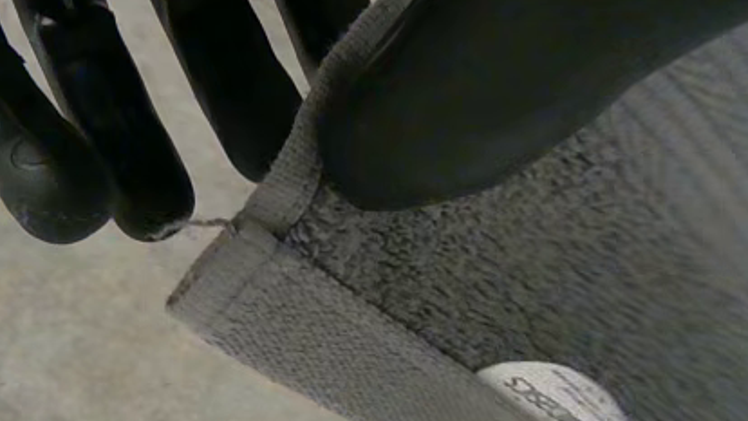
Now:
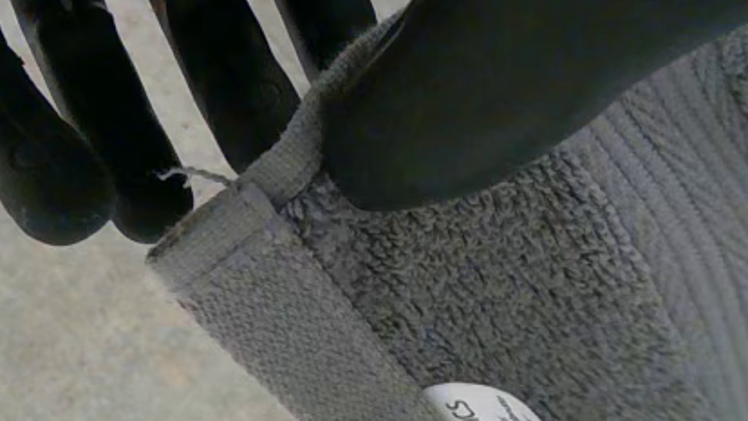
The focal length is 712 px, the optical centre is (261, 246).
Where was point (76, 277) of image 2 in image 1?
[140, 300]
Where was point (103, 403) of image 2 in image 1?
[194, 419]
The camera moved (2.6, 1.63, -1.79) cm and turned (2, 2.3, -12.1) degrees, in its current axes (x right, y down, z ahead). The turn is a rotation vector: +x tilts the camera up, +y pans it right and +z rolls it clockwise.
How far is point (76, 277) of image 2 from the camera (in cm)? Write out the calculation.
Same point in image 1: (140, 300)
Lens distortion: small
With the camera's turn undone = (140, 300) rotated by (-2, -2.3, 12.1) degrees = (99, 296)
Parallax in x = 99 − 76 = 23 px
Pixels from centre = 99 − 261 = -162 px
Depth = (focal length × move right − pixels from centre × move ahead) / parallax = (712 × 2.6 − (-162) × (-1.79)) / 23 = (1851.2 − 289.98) / 23 = 1561.22 / 23 = 67.9 cm
